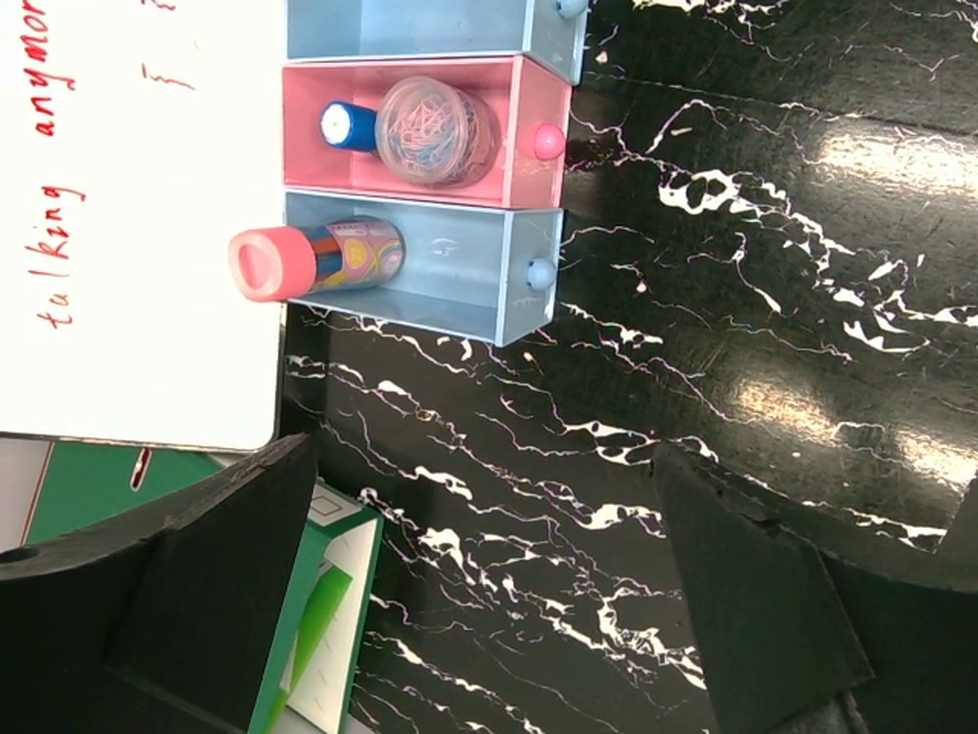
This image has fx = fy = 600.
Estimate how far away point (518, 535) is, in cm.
44.5
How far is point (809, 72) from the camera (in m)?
0.304
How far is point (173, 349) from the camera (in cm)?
46.4
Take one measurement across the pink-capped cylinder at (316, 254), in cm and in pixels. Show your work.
True size ≈ 3.6 cm
Endpoints: (313, 229), (320, 289)
Size in pixels = √((320 − 313)² + (289 − 229)²) = 60 px
